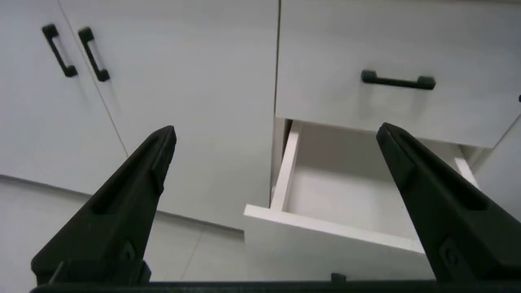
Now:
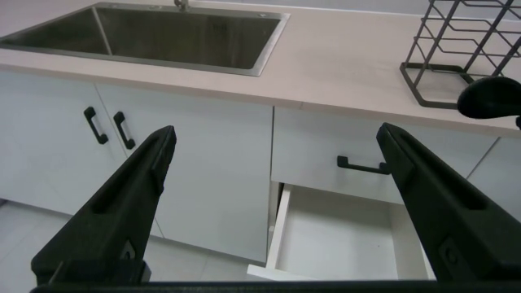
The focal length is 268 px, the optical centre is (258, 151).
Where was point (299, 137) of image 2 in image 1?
[312, 45]
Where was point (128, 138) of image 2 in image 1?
[100, 68]
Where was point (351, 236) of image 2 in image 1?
[371, 194]
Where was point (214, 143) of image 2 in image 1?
[204, 64]
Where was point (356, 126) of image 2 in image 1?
[390, 17]
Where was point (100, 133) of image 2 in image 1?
[67, 64]
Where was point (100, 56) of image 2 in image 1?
out of view
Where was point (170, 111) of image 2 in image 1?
[151, 20]
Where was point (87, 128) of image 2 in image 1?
[50, 55]
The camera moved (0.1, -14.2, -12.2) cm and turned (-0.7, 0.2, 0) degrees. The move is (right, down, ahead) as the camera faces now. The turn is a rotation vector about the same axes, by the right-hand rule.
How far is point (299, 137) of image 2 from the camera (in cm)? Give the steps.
In image 1: (312, 45)
Lens distortion: small
Without the rotation = (312, 45) rotated by (0.7, -0.2, 0) degrees = (311, 41)
Disparity in y = 41 - 137 = -96 px
Pixels from centre = 41 - 151 = -110 px
Depth = (focal length * move down - pixels from centre * move ahead) / disparity = (268 * (-14.2) - (-110) * (-12.2)) / (-96) = (-3805.6 - 1342) / (-96) = -5147.6 / (-96) = 53.6 cm
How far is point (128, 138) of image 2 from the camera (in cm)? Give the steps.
In image 1: (100, 68)
Lens distortion: small
Without the rotation = (100, 68) rotated by (0.7, -0.2, 0) degrees = (98, 64)
Disparity in y = 64 - 138 = -74 px
Pixels from centre = 64 - 151 = -87 px
Depth = (focal length * move down - pixels from centre * move ahead) / disparity = (268 * (-14.2) - (-87) * (-12.2)) / (-74) = (-3805.6 - 1061.4) / (-74) = -4867 / (-74) = 65.8 cm
